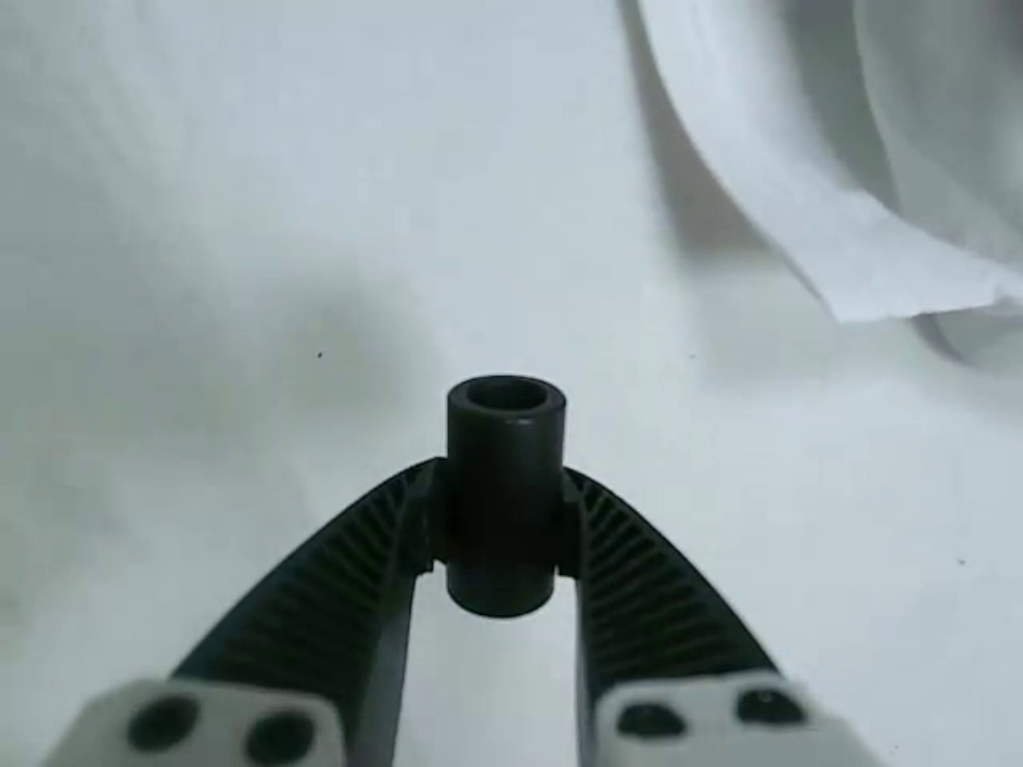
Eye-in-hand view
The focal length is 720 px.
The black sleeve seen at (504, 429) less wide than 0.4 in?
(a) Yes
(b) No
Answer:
b
